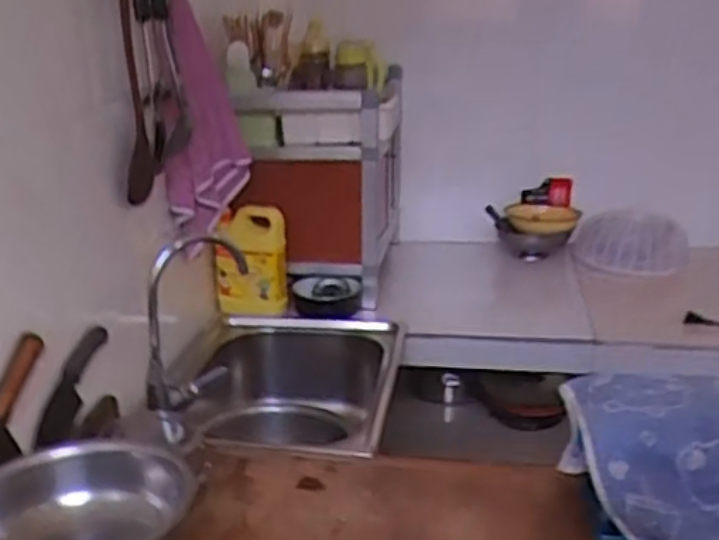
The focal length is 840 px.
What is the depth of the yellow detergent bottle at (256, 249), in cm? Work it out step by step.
Endpoints: (248, 205), (253, 315)
Real size: about 22.3 cm
Size in the image = sqrt((253 - 248)^2 + (315 - 205)^2) = 110 px
Distance = focal length * real size / size in the image = 840 * 22.3 / 110 = 170.3 cm
